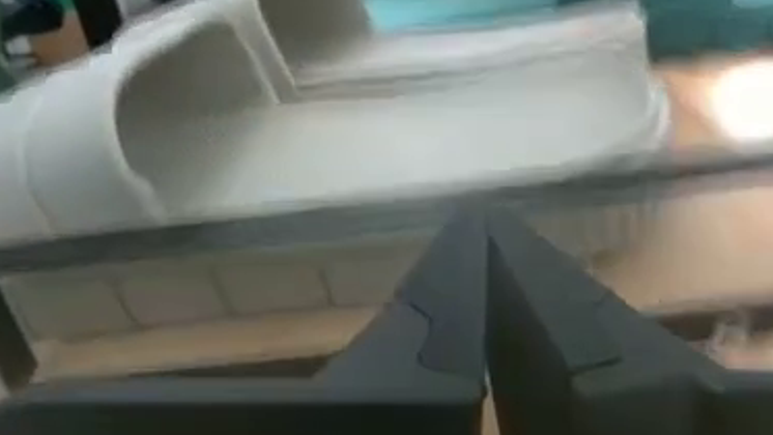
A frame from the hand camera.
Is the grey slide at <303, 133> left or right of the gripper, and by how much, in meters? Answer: 0.047 meters left
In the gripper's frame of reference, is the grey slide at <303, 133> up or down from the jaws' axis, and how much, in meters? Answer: 0.023 meters down
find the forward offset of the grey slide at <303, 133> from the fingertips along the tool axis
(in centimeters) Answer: 10.1 centimeters
